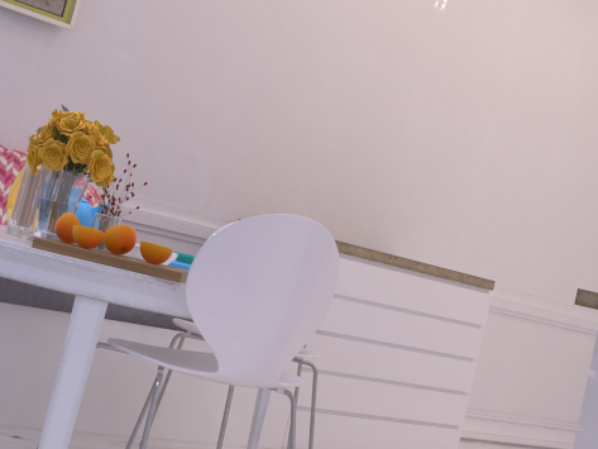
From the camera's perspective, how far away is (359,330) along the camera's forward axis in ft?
15.5

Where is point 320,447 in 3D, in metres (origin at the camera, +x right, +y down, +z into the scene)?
(0.09, 0.91, 4.67)

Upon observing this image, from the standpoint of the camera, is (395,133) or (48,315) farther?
(395,133)

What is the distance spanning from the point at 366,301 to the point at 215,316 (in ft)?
7.22

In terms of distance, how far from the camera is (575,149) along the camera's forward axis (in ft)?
21.5

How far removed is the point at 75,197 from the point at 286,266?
0.58m

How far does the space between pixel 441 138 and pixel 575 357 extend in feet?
5.98

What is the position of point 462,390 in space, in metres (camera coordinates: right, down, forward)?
(0.75, 0.75, 5.16)

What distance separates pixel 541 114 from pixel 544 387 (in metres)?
1.62

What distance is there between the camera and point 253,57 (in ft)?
16.6

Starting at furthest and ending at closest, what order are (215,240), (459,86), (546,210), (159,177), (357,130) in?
1. (546,210)
2. (459,86)
3. (357,130)
4. (159,177)
5. (215,240)

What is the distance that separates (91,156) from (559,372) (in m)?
4.60

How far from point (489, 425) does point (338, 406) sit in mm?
1934

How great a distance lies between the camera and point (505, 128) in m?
6.15

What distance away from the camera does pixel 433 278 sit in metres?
4.98

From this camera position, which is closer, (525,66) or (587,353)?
(525,66)

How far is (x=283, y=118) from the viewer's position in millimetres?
5199

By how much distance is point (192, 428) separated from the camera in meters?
4.20

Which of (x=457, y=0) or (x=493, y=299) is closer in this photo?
(x=457, y=0)

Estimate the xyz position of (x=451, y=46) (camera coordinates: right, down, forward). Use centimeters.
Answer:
(80, -94, 582)

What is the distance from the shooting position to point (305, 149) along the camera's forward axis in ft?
17.4

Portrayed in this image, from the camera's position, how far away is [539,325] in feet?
21.5

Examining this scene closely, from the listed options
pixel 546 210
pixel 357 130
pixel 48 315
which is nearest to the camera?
pixel 48 315
